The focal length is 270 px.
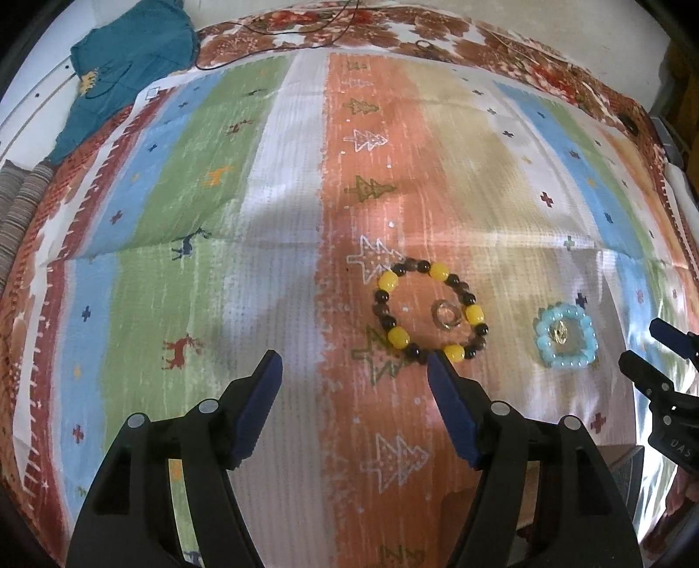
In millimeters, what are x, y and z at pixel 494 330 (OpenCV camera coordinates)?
(101, 30, 172)

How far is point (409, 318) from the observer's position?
174 millimetres

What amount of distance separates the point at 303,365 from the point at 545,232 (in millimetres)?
237

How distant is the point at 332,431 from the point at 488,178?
0.25m

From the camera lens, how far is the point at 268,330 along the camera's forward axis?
0.531 ft

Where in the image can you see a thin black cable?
(279, 33)

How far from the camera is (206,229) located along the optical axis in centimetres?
18.4

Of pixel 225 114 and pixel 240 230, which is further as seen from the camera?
pixel 225 114

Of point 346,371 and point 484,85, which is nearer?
point 346,371

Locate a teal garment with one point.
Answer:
(127, 70)

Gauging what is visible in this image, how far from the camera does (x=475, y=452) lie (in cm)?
6.3

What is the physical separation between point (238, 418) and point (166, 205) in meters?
0.22

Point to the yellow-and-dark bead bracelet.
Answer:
(430, 313)

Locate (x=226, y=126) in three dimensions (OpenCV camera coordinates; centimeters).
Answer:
(-14.6, -18.5, 24.2)

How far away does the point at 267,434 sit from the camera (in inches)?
5.32

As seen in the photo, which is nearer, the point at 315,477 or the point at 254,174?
the point at 315,477

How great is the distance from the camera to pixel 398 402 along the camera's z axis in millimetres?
150

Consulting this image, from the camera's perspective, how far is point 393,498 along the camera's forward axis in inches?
4.84

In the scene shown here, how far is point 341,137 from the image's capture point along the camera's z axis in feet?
0.77

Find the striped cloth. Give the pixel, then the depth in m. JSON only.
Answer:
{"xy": [271, 271], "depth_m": 0.177}

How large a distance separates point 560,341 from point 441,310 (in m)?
0.11
